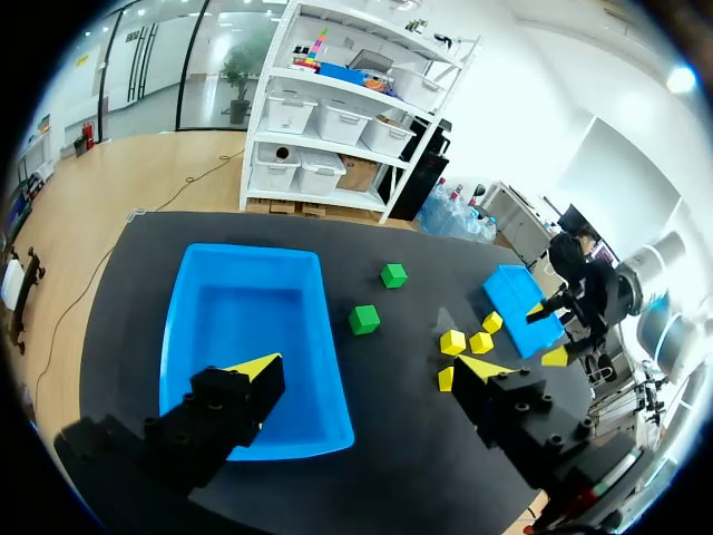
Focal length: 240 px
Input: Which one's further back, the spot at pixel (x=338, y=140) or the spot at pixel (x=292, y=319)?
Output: The spot at pixel (x=338, y=140).
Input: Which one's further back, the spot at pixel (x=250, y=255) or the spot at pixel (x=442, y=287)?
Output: The spot at pixel (x=442, y=287).
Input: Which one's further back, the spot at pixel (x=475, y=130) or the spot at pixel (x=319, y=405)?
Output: The spot at pixel (x=475, y=130).
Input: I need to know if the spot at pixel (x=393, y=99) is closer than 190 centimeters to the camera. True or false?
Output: True.
